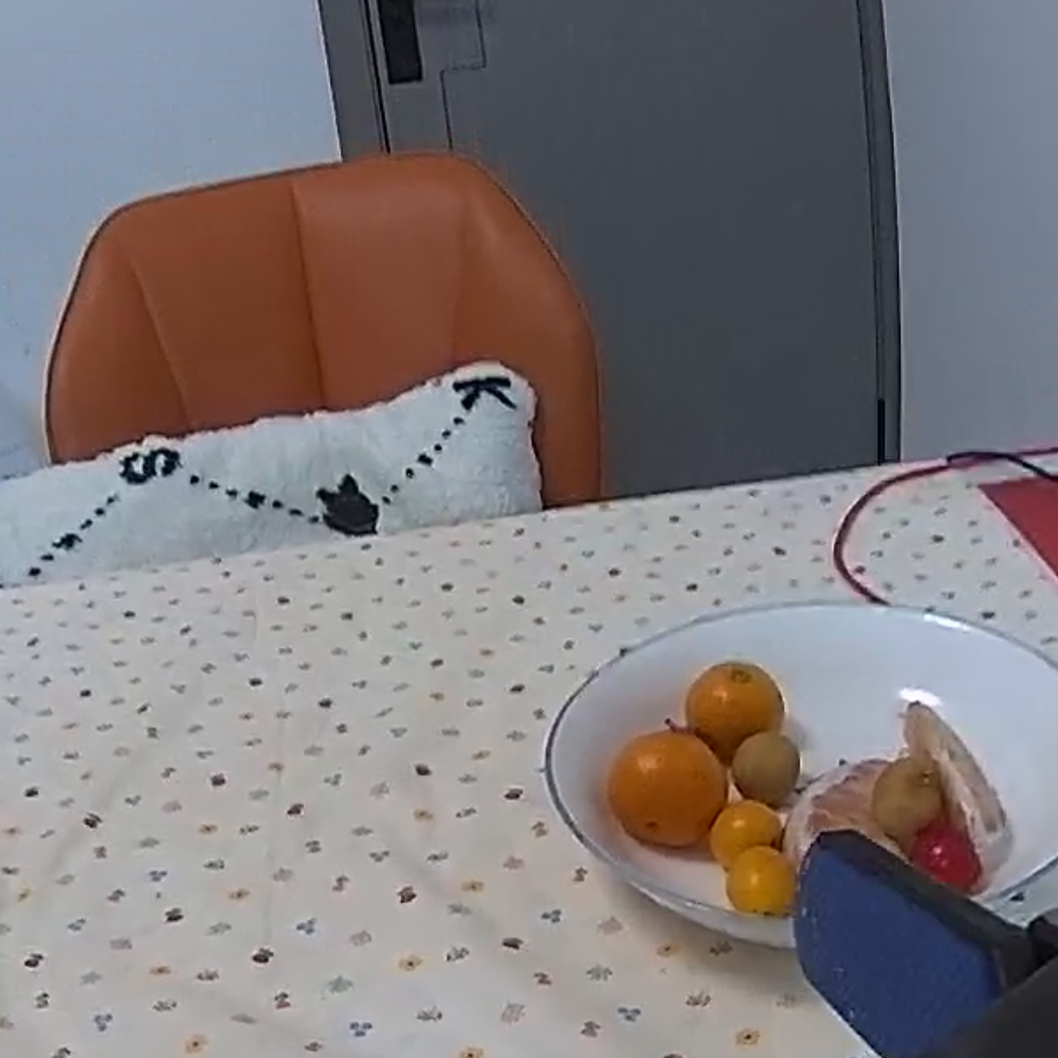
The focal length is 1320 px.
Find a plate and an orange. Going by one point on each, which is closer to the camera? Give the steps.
Plate: at (845, 659), depth ≈ 51.5 cm
Orange: at (668, 786), depth ≈ 43.9 cm
Depths: 43.9 < 51.5
Answer: orange
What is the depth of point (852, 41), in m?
1.909
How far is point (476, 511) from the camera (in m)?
1.056
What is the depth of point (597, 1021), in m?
0.385
